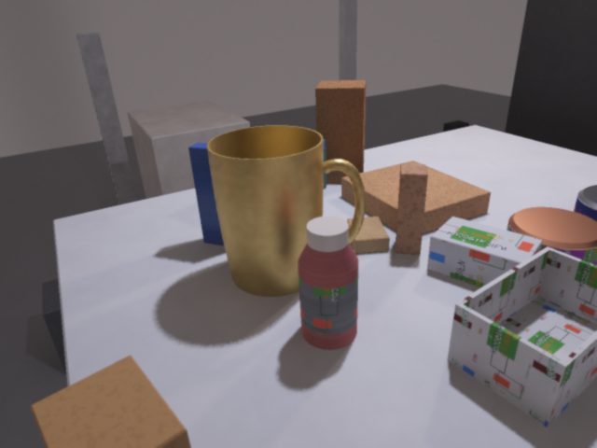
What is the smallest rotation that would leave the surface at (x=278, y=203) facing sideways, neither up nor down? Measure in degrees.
around 1°

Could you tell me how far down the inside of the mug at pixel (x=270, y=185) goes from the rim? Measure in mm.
around 126 millimetres

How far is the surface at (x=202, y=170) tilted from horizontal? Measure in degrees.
around 90°

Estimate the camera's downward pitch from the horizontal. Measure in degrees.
around 27°

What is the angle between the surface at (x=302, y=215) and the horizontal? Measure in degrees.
around 88°

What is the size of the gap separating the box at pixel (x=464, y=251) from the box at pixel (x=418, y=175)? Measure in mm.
around 17 millimetres

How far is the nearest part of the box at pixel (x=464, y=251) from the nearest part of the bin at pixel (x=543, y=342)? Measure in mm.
around 6 millimetres

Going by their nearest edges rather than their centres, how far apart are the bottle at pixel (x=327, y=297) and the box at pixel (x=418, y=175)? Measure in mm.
around 115 millimetres

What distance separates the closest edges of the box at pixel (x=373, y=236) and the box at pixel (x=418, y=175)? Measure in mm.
around 7 millimetres

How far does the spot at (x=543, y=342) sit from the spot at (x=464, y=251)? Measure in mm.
around 98 millimetres

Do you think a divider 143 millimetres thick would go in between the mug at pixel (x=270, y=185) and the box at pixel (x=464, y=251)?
nope

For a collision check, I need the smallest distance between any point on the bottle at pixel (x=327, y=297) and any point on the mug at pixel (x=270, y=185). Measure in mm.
around 32 millimetres

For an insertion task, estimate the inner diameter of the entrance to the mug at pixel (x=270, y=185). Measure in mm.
around 97 millimetres

